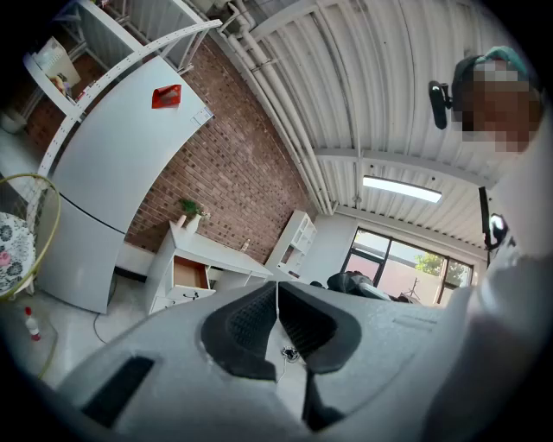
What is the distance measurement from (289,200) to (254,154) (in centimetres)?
115.3

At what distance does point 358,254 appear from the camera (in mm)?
3145

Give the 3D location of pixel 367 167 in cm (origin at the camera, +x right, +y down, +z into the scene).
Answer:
(157.4, -86.8, 193.3)

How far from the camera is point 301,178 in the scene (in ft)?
8.836

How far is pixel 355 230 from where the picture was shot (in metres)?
3.142

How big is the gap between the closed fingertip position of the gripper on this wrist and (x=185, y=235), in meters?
1.250

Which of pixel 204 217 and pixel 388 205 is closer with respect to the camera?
pixel 204 217

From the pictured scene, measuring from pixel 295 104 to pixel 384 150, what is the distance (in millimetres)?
1484

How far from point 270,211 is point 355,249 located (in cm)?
263.5

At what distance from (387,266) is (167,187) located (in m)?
4.427

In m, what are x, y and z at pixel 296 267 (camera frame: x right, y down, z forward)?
(0.463, 1.153, 2.924)

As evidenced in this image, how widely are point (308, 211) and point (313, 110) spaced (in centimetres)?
225.2

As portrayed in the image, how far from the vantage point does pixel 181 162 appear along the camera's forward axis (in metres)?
1.056

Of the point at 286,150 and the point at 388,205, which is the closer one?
the point at 286,150

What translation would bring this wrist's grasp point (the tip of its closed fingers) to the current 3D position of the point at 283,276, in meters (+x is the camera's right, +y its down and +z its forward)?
(0.110, 0.954, 2.014)

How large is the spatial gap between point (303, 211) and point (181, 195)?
254.2 cm

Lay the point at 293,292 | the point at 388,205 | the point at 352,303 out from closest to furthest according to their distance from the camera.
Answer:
1. the point at 352,303
2. the point at 293,292
3. the point at 388,205

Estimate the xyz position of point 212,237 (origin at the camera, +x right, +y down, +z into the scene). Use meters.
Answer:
(-0.810, 0.252, 1.536)

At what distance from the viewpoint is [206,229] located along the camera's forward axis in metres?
1.447

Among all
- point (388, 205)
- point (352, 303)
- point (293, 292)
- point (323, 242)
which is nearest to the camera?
point (352, 303)

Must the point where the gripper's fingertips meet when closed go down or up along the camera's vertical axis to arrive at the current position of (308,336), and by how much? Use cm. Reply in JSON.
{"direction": "down", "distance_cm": 2.3}

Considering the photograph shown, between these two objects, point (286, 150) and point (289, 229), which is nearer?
point (286, 150)

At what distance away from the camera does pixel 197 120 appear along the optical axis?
23.03 inches

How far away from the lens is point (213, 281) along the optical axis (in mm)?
1576

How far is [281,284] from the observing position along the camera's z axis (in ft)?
0.326

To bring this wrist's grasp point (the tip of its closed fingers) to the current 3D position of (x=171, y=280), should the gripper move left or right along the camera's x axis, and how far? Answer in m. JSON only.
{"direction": "left", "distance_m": 0.678}

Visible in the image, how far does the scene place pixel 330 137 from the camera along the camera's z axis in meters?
1.864
